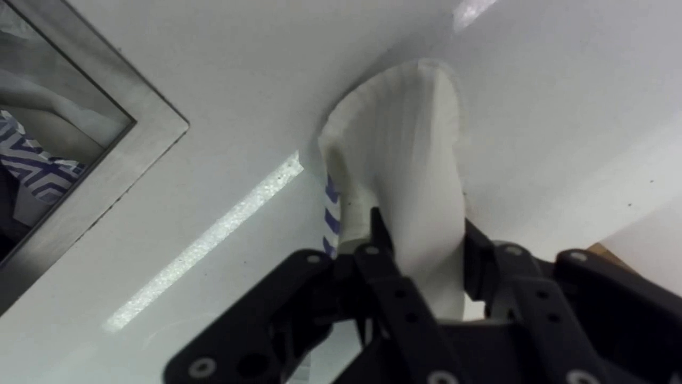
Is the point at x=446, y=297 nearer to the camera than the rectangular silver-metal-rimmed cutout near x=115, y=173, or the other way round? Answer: point at x=446, y=297
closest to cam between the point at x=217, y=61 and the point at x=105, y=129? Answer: point at x=217, y=61
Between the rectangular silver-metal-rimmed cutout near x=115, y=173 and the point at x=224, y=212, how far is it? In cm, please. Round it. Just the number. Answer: 5
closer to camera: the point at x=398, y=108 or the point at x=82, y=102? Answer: point at x=398, y=108
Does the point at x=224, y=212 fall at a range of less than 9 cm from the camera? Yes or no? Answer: no
